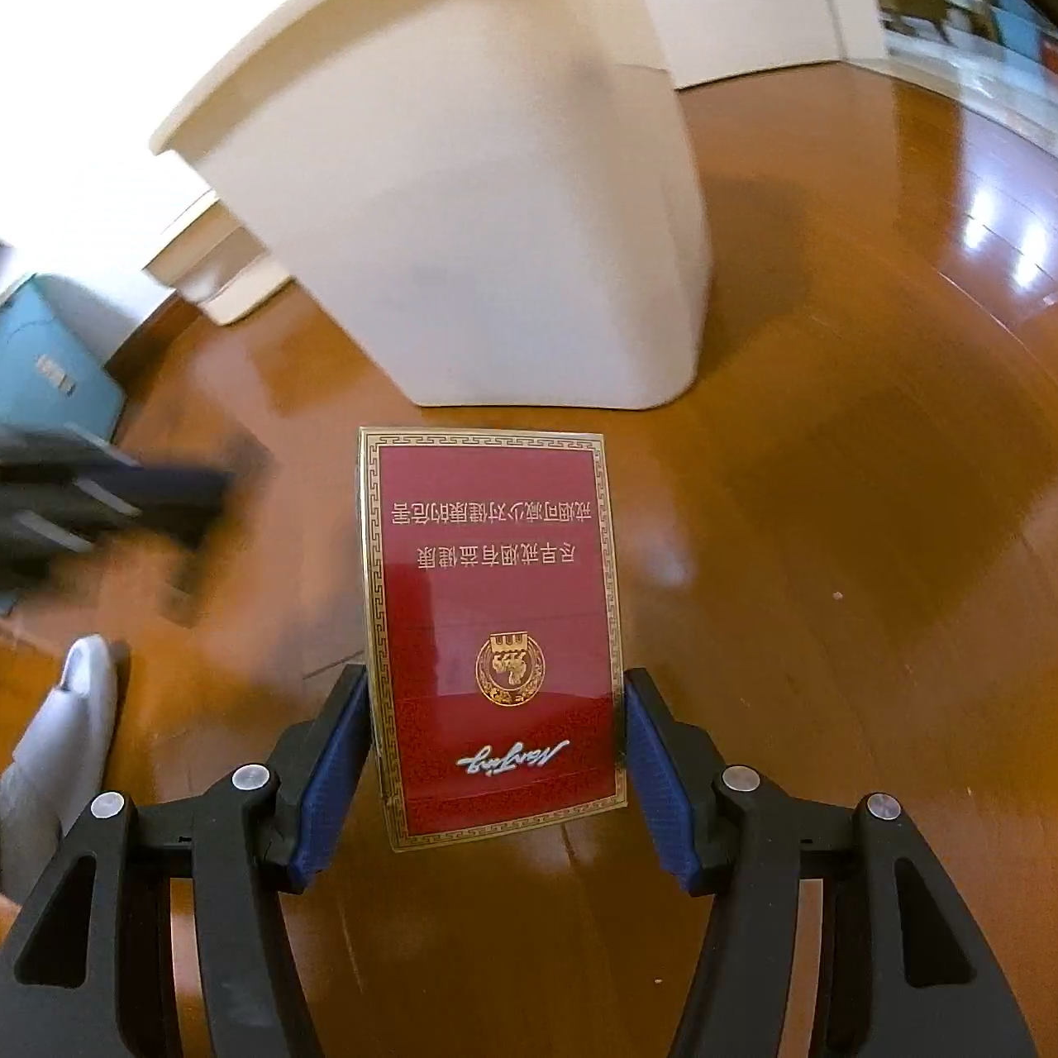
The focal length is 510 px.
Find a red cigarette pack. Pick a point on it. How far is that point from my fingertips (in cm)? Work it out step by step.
Where the fingertips would meet: pixel (500, 686), depth ≈ 12.9 cm
Red cigarette pack: pixel (493, 629), depth ≈ 11.4 cm
Ahead = object depth - fingertip depth = 11.4 - 12.9 = -1.5 cm
Right of the fingertips ≈ -0.2 cm
Down from the fingertips ≈ -1.8 cm
Distance = √(ahead² + right² + down²) = √((-1.5)² + (-0.2)² + (-1.8)²) = 2.4 cm
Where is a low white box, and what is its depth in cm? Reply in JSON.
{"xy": [221, 274], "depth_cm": 57.0}
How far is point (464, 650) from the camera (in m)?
0.112
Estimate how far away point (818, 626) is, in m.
0.190
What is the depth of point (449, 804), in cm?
10.6
